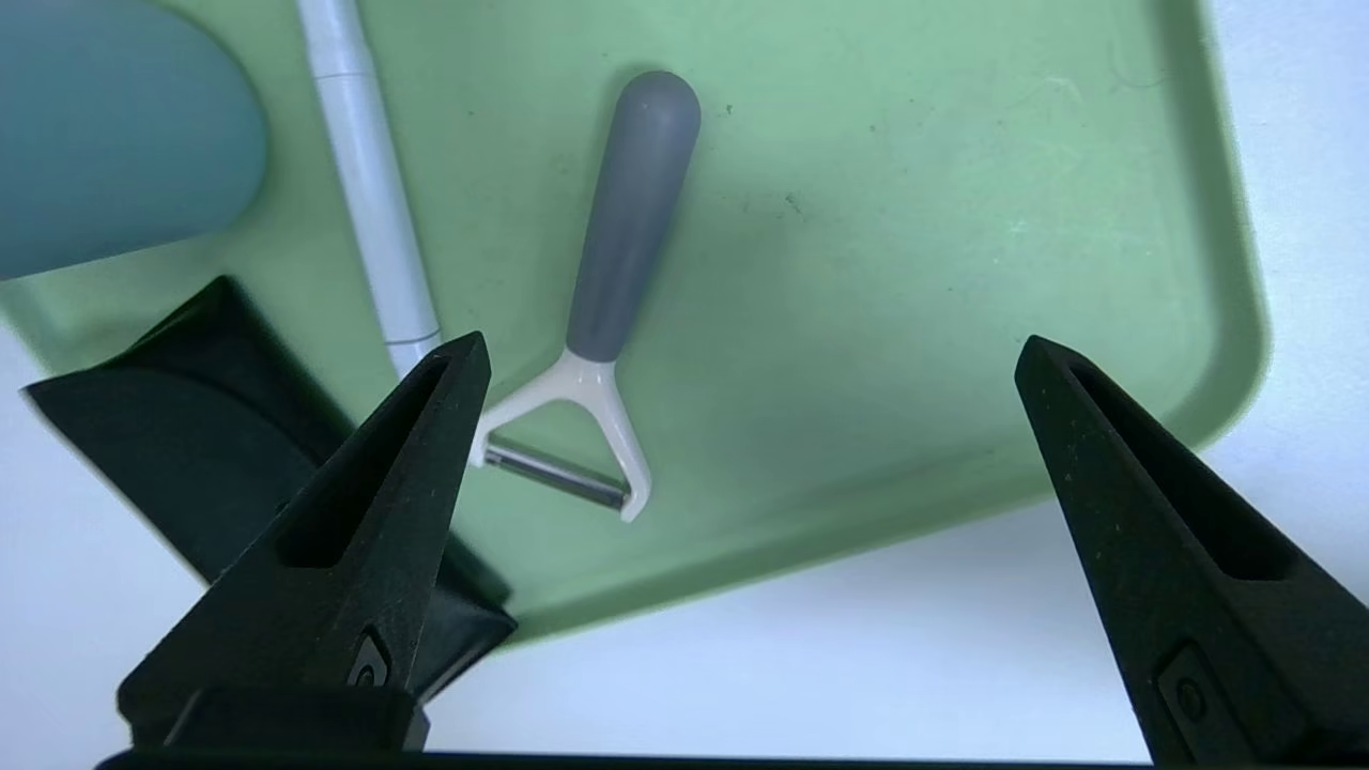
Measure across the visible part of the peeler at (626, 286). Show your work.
Real size ≈ 13.9 cm
Edges: (553, 486), (696, 99)
Apparent size = √((696 − 553)² + (486 − 99)²) = 413 px
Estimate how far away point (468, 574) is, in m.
0.273
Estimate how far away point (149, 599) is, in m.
0.303
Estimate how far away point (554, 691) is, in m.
0.288
